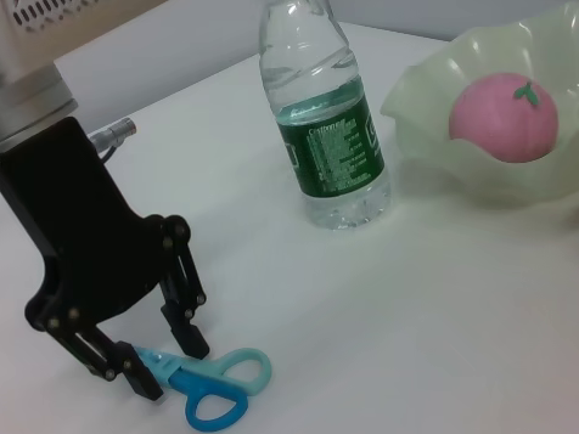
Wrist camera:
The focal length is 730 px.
Q1. camera to the spot at pixel (3, 377) longer than camera to the spot at pixel (242, 373)?
A1. yes

Q2. camera to the spot at pixel (266, 317) longer than camera to the spot at pixel (245, 96)?
A2. no

Q3. camera to the bottle located at (324, 117) longer than camera to the spot at pixel (237, 415)?
A3. yes

Q4. I want to know how far the spot at pixel (117, 403) is from the camera. (in centimeters) Just the number.
A4. 41

Q5. Can you tell how far the spot at pixel (331, 317) is from the camera (centimeters)? Just the number.
A5. 41

Q6. Find the distance between the spot at pixel (266, 317) and the bottle located at (324, 117). (in centimeters) Just the number.
A6. 12

